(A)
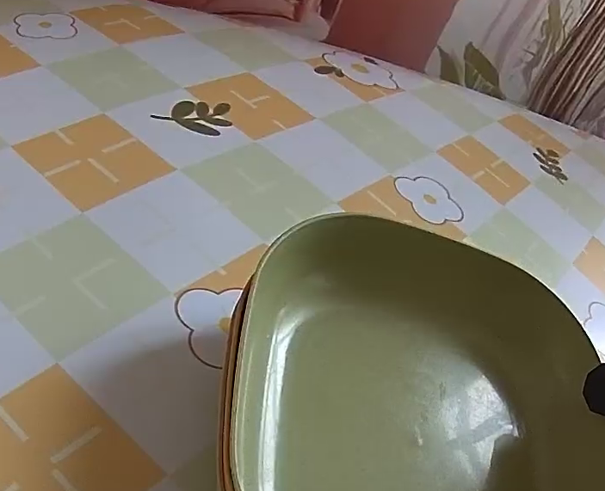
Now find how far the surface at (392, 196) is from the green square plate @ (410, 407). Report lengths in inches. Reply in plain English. The estimated distance from the surface at (392, 196) to the green square plate @ (410, 407) is 6.5 inches.
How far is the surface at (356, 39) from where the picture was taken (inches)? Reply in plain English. The photo places the surface at (356, 39) at a depth of 24.3 inches.
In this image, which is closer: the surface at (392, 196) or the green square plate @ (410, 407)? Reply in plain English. Measured from the camera, the closer of the surface at (392, 196) and the green square plate @ (410, 407) is the green square plate @ (410, 407).
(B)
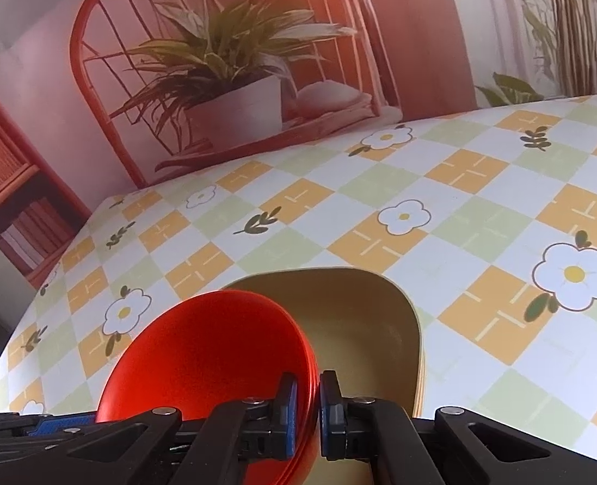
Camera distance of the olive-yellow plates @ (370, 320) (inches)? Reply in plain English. From the lens, the olive-yellow plates @ (370, 320) are about 8.1 inches away.
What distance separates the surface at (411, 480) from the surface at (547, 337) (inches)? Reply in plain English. A string stretched from the surface at (411, 480) to the surface at (547, 337) would measure 7.2 inches.
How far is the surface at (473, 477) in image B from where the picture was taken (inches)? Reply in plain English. Along the camera's viewing axis, the surface at (473, 477) in image B is 2.4 inches out.
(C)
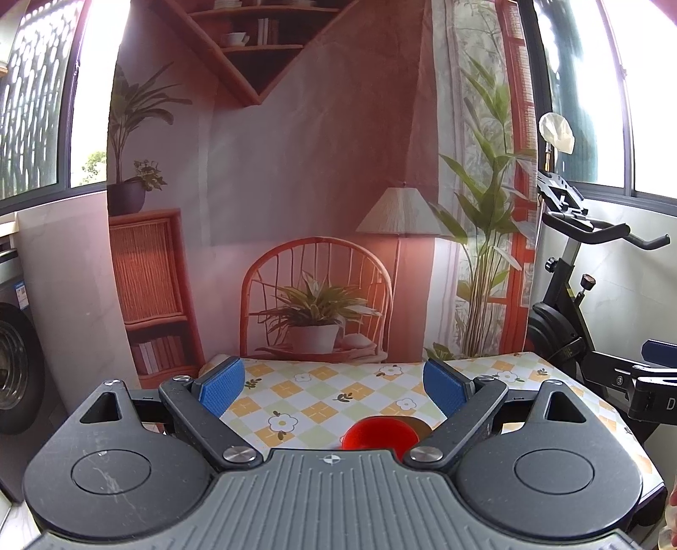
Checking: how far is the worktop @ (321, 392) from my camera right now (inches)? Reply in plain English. The range from the camera to the worktop @ (321, 392) is 27.0 inches.
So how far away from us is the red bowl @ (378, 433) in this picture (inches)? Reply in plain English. The range from the camera to the red bowl @ (378, 433) is 18.8 inches.
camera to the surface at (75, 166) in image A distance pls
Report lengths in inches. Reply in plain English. The distance between the lens and the surface at (75, 166) in image A is 11.1 inches.
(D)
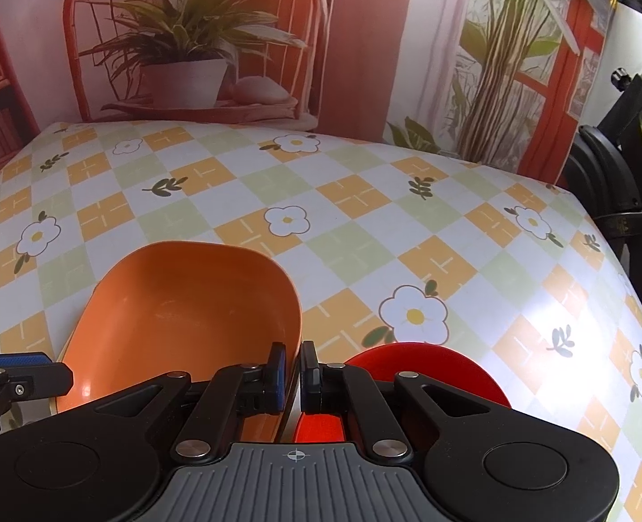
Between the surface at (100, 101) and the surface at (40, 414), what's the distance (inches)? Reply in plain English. The surface at (100, 101) and the surface at (40, 414) sit about 20.5 inches from each other.
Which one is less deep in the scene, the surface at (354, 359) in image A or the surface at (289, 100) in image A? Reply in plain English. For the surface at (354, 359) in image A versus the surface at (289, 100) in image A, closer to the camera is the surface at (354, 359) in image A.
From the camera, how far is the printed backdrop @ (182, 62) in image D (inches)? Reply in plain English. The photo places the printed backdrop @ (182, 62) in image D at a depth of 16.6 inches.
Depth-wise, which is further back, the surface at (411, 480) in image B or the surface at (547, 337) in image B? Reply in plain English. Comparing the surface at (411, 480) in image B with the surface at (547, 337) in image B, the object at greater depth is the surface at (547, 337) in image B.
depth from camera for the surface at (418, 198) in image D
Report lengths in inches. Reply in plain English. The camera depth at the surface at (418, 198) in image D is 13.6 inches.
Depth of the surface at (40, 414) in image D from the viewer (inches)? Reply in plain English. From where the picture was taken, the surface at (40, 414) in image D is about 6.1 inches away.
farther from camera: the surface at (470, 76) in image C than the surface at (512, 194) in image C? No.
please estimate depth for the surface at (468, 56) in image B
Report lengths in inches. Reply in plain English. By my estimate, the surface at (468, 56) in image B is 19.2 inches from the camera.
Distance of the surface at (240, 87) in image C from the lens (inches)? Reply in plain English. Relative to the camera, the surface at (240, 87) in image C sits at a depth of 24.7 inches.
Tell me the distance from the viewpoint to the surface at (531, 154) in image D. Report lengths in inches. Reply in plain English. From where the picture was taken, the surface at (531, 154) in image D is about 21.0 inches away.
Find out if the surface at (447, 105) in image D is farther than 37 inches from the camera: No.
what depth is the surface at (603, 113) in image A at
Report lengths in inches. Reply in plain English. The distance from the camera to the surface at (603, 113) in image A is 28.9 inches.
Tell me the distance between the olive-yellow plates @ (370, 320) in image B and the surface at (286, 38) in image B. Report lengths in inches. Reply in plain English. A string stretched from the olive-yellow plates @ (370, 320) in image B to the surface at (286, 38) in image B would measure 16.7 inches.
